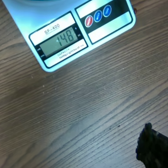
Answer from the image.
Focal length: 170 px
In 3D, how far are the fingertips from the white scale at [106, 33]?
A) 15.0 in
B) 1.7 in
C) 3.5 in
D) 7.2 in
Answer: D) 7.2 in
